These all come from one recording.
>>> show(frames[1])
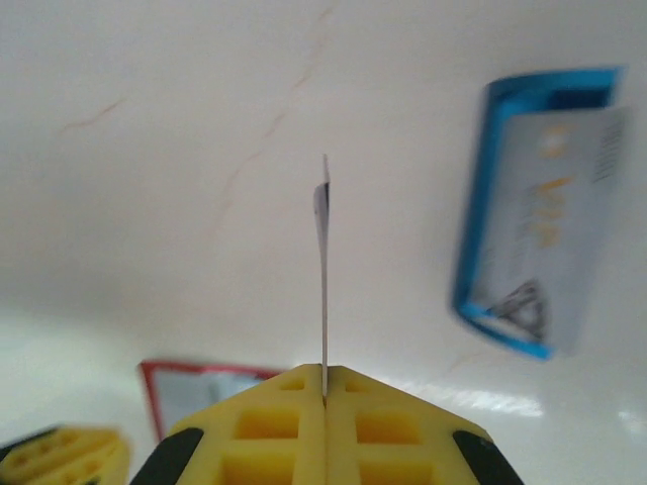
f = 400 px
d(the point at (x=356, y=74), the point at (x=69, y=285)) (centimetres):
29
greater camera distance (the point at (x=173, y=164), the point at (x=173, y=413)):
point at (x=173, y=413)
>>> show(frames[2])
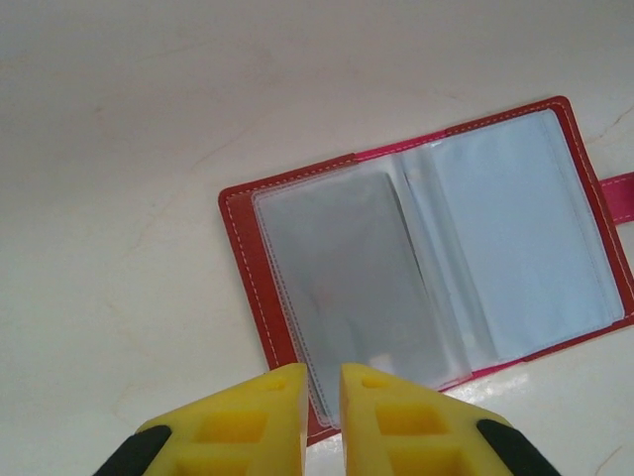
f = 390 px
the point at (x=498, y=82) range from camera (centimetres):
17
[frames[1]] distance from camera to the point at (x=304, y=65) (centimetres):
22
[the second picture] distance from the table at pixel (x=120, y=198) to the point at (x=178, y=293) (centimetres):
4
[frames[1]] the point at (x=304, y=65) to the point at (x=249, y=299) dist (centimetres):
15
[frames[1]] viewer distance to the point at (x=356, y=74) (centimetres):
21
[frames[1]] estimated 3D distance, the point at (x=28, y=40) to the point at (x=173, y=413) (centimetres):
31
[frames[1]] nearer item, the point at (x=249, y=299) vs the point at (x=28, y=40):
point at (x=249, y=299)
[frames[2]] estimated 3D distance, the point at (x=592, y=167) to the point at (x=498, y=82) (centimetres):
6
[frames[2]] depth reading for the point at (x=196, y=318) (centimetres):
15
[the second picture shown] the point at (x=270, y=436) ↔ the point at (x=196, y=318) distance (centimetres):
10
